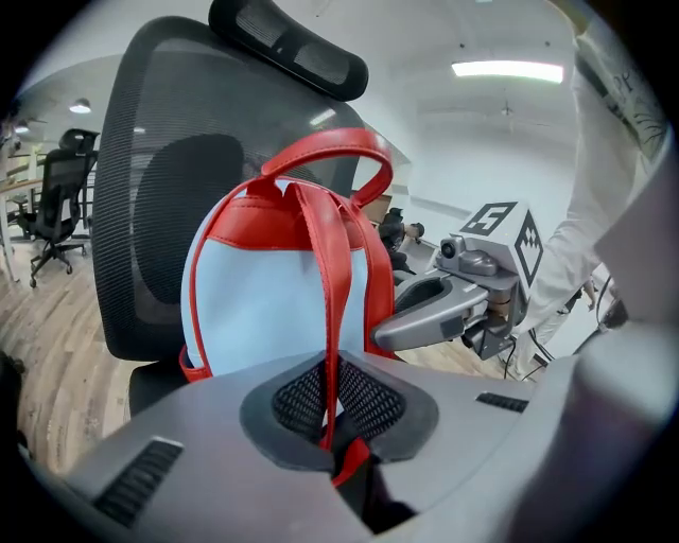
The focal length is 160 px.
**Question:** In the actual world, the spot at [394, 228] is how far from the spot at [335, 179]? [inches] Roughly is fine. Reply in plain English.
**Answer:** The vector from the spot at [394, 228] to the spot at [335, 179] has a length of 77 in.

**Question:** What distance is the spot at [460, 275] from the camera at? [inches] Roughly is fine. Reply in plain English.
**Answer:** From the look of it, the spot at [460, 275] is 5 in from the camera.

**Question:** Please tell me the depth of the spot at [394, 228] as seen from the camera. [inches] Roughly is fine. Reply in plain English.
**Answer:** The image puts the spot at [394, 228] at a depth of 82 in.

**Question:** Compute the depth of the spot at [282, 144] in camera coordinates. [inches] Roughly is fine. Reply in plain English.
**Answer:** The spot at [282, 144] is at a depth of 9 in.

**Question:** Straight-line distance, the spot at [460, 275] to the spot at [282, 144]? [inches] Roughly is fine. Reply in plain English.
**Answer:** As the crow flies, the spot at [460, 275] to the spot at [282, 144] is 13 in.

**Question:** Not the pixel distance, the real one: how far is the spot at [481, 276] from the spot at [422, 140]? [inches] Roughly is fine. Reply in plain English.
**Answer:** The actual distance between the spot at [481, 276] and the spot at [422, 140] is close to 156 in.

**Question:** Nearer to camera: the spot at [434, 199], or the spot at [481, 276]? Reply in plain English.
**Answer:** Depth-wise, of the spot at [434, 199] and the spot at [481, 276], the nearer is the spot at [481, 276].

